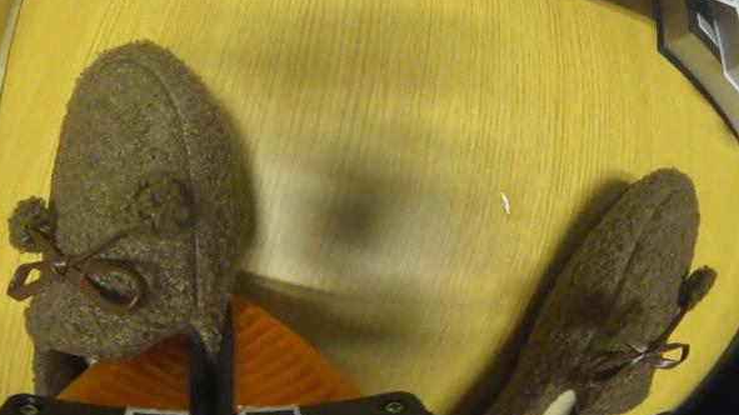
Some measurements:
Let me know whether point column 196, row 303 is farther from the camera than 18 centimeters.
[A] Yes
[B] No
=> [B] No
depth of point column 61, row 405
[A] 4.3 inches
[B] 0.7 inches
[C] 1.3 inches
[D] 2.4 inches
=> [D] 2.4 inches
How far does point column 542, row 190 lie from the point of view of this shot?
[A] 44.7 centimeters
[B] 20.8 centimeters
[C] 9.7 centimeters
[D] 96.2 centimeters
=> [B] 20.8 centimeters
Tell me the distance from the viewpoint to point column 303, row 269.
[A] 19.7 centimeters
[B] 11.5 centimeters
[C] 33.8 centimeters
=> [A] 19.7 centimeters
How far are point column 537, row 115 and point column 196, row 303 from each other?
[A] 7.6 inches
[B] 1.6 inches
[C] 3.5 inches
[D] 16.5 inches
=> [A] 7.6 inches
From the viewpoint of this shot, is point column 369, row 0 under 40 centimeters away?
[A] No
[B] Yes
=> [B] Yes
